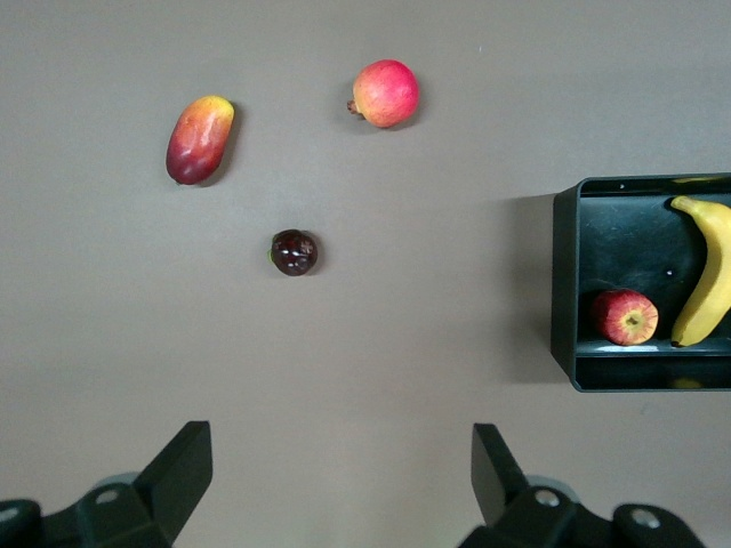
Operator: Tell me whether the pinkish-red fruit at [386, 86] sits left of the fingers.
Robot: no
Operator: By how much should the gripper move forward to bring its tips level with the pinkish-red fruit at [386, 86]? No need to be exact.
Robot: 14in
